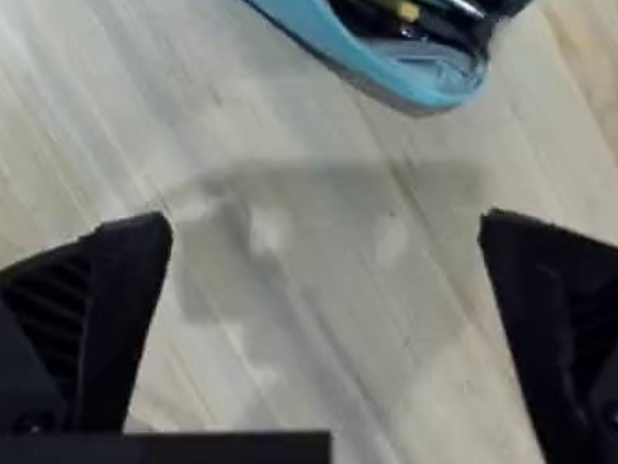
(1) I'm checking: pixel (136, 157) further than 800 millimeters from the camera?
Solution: no
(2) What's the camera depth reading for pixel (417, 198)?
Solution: about 447 millimeters
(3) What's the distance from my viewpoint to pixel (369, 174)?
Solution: about 442 millimeters
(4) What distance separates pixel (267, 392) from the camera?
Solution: about 462 millimeters
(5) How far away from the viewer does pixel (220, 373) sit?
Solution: about 457 millimeters
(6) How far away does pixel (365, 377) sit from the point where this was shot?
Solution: about 464 millimeters
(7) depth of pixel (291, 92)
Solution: about 430 millimeters
